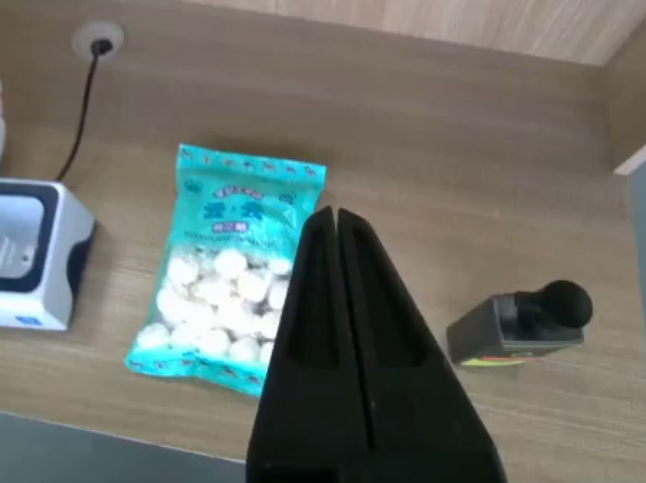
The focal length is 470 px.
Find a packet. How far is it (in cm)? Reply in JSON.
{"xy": [216, 266], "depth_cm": 39.6}
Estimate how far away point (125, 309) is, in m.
0.42
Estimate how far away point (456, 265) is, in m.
0.45
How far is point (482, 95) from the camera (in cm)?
53.4
